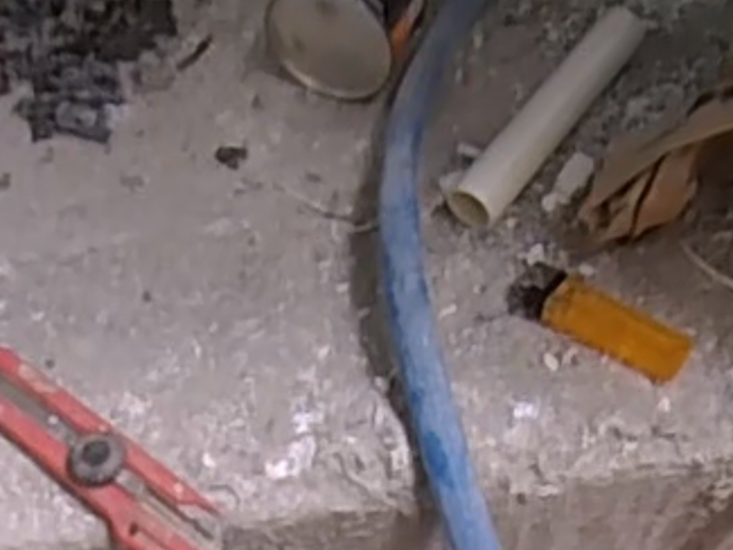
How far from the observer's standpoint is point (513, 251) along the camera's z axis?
59.3 centimetres

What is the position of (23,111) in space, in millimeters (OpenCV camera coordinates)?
(-167, -78, 649)

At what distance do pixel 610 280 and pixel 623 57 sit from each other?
137 mm

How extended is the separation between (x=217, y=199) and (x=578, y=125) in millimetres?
181

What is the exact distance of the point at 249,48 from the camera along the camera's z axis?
0.682 meters

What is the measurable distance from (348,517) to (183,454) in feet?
0.239

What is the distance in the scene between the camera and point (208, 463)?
20.63 inches

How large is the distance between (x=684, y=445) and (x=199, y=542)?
208mm

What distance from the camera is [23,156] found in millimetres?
630

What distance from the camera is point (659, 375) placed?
53.6cm

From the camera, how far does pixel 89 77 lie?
0.662m

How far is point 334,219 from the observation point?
1.993ft

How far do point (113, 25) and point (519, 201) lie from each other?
0.784 ft

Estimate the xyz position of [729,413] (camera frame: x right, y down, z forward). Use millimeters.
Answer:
(157, 60, 533)

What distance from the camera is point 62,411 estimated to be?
0.527 m

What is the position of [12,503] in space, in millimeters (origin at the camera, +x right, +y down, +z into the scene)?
(-142, 93, 516)

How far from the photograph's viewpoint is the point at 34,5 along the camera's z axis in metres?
0.698

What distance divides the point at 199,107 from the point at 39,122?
0.077 meters
